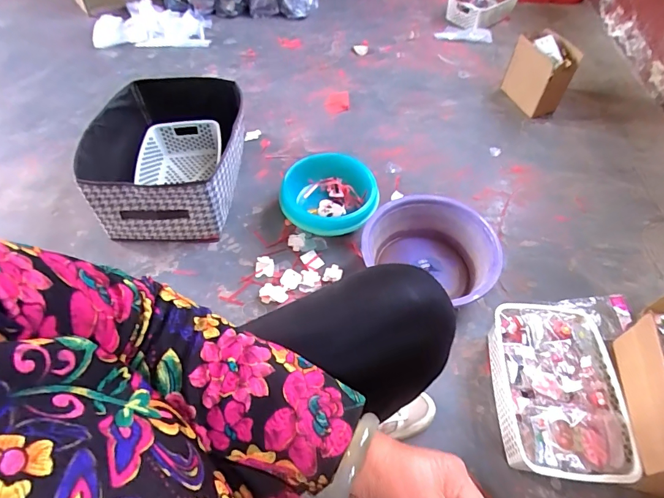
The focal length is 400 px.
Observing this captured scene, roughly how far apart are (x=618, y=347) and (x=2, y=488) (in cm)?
88.3

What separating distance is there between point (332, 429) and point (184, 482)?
0.116 m

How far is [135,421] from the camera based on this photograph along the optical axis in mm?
213

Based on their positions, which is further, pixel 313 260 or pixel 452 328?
pixel 313 260

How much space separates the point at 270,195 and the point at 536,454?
0.819 metres

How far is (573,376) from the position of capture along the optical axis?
0.715 metres

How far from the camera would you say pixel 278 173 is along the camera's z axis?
1155 millimetres

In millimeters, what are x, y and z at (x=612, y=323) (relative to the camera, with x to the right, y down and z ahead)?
(611, 161, 881)

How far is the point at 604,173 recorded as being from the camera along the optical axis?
1.151 metres

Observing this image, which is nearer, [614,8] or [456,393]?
[456,393]

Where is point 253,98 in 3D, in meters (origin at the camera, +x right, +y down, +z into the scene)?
(-0.279, -0.534, 1.427)

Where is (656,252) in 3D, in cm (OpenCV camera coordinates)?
(80.3, 0.9, 100.0)

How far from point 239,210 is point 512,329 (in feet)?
2.299

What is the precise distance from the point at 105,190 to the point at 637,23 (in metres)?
1.857

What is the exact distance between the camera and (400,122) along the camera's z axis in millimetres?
1272

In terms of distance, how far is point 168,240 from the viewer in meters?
1.016

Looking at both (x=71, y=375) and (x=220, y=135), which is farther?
(x=220, y=135)

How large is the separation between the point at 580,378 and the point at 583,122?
94.1 centimetres

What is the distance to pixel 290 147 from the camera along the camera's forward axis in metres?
1.226

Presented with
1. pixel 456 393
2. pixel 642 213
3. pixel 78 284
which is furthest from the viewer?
pixel 642 213

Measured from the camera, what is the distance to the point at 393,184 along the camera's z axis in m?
1.132

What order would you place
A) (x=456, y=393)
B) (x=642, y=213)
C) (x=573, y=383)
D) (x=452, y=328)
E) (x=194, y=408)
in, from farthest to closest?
(x=642, y=213) > (x=456, y=393) > (x=573, y=383) > (x=452, y=328) > (x=194, y=408)

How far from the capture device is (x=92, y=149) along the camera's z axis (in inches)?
41.02
